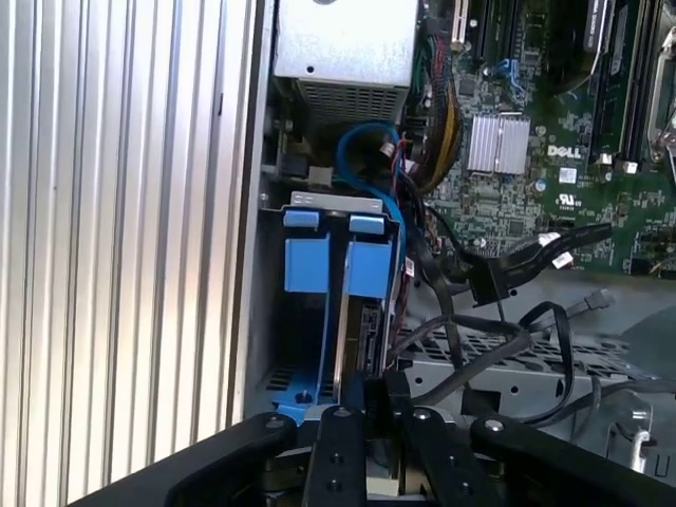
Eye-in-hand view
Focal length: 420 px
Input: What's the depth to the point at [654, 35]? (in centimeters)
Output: Roughly 30.6 centimeters from the viewpoint.
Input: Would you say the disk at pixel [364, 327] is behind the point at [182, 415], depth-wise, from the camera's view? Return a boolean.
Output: false
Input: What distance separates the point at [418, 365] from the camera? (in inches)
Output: The camera is 10.4 inches from the point at [418, 365].
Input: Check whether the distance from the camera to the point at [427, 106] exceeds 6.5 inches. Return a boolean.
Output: true
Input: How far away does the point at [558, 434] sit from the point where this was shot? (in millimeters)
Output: The depth is 252 millimeters.
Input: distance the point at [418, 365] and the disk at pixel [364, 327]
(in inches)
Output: Best guess: 2.8 inches.
